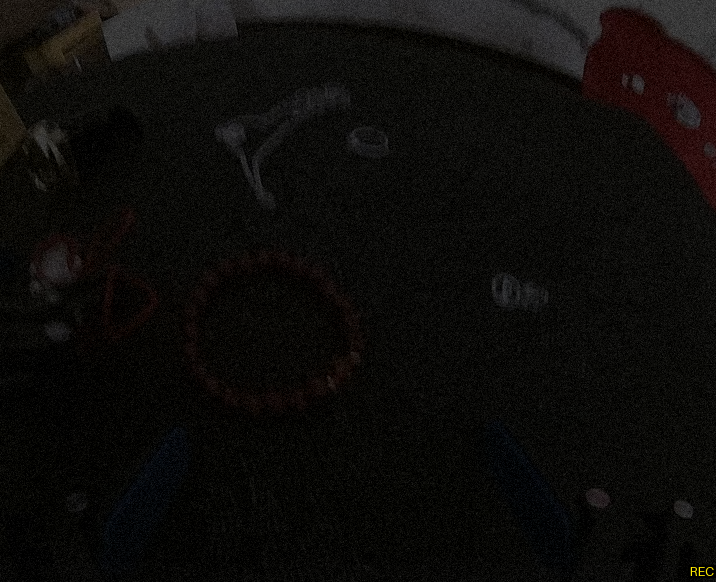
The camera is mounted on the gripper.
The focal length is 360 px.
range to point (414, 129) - 18.6 centimeters.
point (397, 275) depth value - 13.7 centimeters.
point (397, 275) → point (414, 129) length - 10.0 centimeters.
